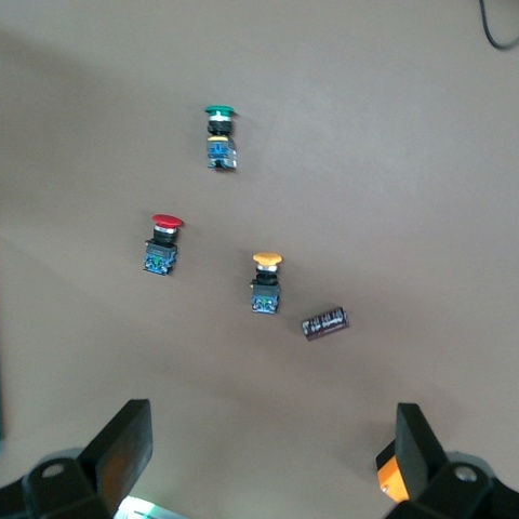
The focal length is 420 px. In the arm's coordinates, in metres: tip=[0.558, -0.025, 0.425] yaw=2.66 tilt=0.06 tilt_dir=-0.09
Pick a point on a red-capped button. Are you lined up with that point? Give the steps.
Red-capped button: at (164, 221)
Going straight down, the gripper lands at: (311, 261)
Error right in the image ≈ -0.194 m
Error up in the image ≈ 0.060 m
Image right, in the arm's axes = (cos(yaw), sin(yaw)) = (cos(2.66), sin(2.66)) = (-0.886, 0.463)
Image up, in the arm's axes = (-sin(yaw), cos(yaw)) = (-0.463, -0.886)
Move = error right · image right + error up · image up = -0.194 · (-0.886, 0.463) + 0.060 · (-0.463, -0.886) = (0.144, -0.143) m
New position = tip + move = (0.558, -0.025) + (0.144, -0.143) = (0.702, -0.168) m
Length of the move = √(0.144² + (-0.143)²) = 0.203 m
Lined up (within 0.02 m)? 0.203 ≥ 0.02, so no
